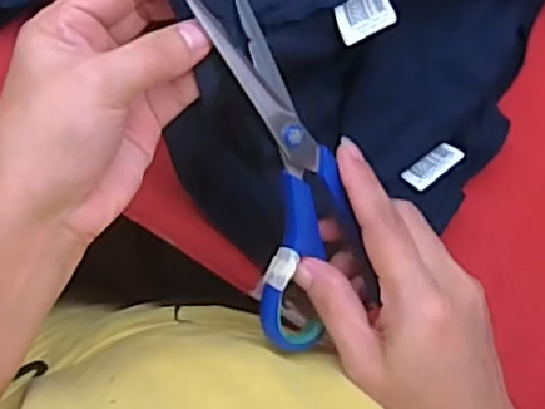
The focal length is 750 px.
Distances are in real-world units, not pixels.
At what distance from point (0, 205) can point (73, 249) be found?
0.038 meters

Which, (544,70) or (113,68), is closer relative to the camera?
(113,68)

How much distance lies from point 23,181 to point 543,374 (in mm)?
350

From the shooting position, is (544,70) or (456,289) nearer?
(456,289)

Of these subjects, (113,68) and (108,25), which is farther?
(108,25)

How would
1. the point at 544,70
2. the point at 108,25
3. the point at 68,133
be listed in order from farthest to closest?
the point at 544,70 > the point at 108,25 > the point at 68,133

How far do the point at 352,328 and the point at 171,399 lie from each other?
0.278ft

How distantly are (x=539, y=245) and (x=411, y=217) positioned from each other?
0.559 feet

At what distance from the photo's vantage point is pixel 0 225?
10.79 inches

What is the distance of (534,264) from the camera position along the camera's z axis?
0.473 metres

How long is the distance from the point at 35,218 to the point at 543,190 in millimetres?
320

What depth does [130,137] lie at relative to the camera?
12.54 inches

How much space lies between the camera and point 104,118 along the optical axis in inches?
10.95

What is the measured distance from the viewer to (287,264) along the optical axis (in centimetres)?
33.5

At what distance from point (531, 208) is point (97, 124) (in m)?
0.300

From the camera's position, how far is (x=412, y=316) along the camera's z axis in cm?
30.8

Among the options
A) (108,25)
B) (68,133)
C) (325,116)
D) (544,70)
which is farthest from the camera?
(544,70)

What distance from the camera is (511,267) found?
0.474 m

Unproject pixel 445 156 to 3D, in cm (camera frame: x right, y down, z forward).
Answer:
(9.6, -2.7, 42.2)

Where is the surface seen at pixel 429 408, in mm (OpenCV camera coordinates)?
(64, 83, 307)

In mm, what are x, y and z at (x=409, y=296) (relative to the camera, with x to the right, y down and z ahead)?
(56, 38, 309)

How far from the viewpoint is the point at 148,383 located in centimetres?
31.7

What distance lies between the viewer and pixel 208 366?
0.335 metres
